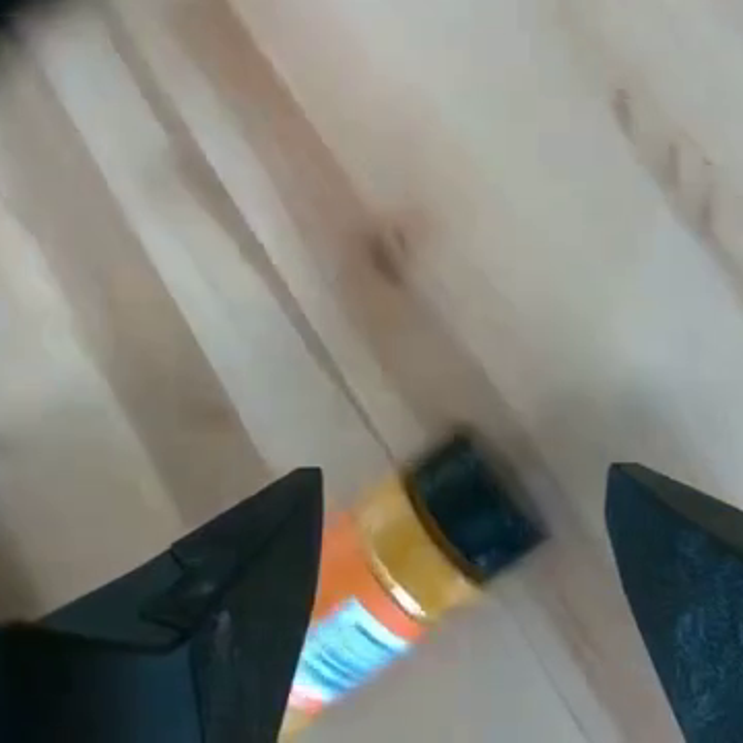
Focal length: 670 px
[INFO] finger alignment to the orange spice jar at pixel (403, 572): Left by 0.5 in, down by 2.6 in
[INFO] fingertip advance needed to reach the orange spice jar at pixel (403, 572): 2.7 in
